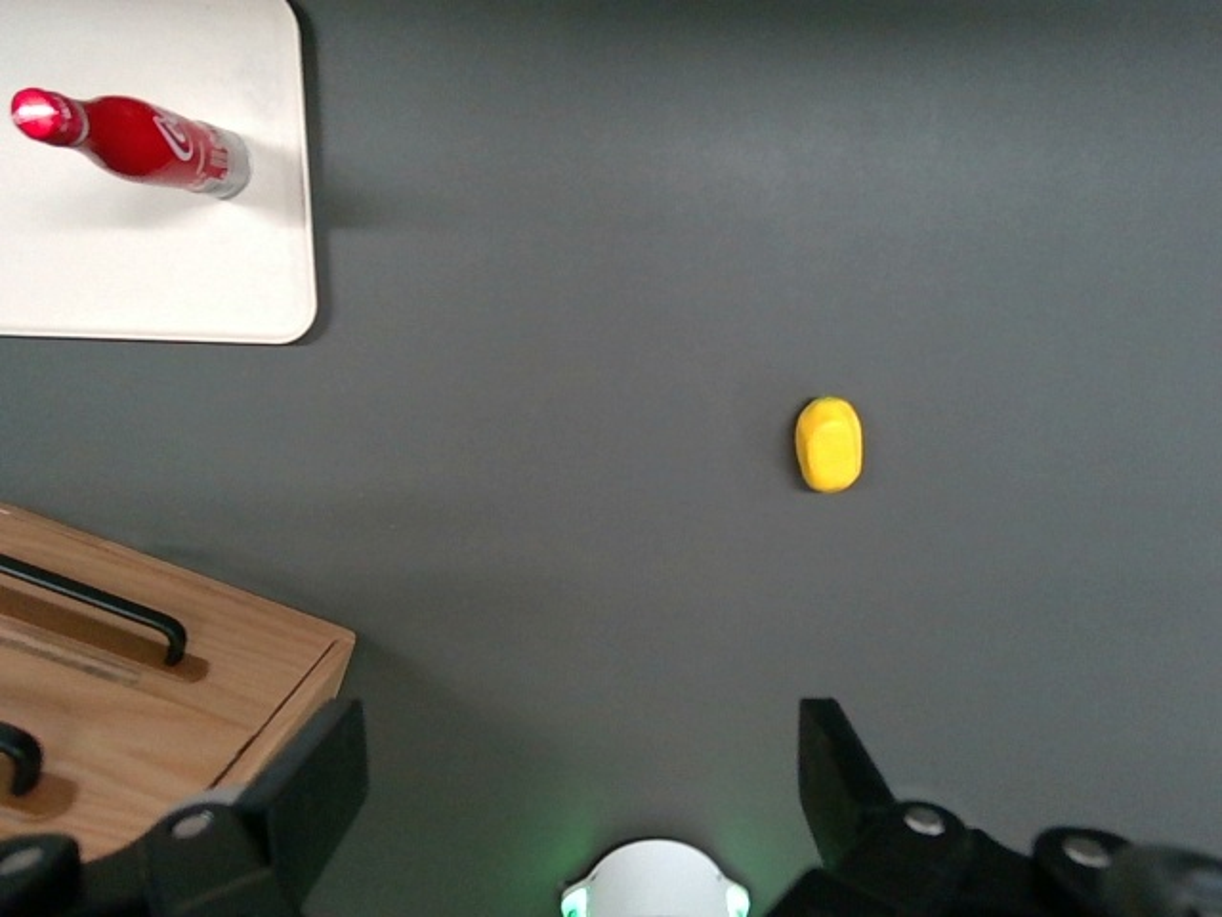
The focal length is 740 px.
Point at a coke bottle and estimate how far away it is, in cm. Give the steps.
Position in the image: (134, 138)
Edge pixels: (117, 175), (143, 101)
Apparent size = √((143 - 117)² + (175 - 101)²) = 78 px
Real size ≈ 4.9 cm
Depth = focal length × real size / apparent size = 740 × 4.9 / 78 = 46.5 cm
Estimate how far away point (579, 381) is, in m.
0.620
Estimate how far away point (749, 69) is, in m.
0.562
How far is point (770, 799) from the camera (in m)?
0.723
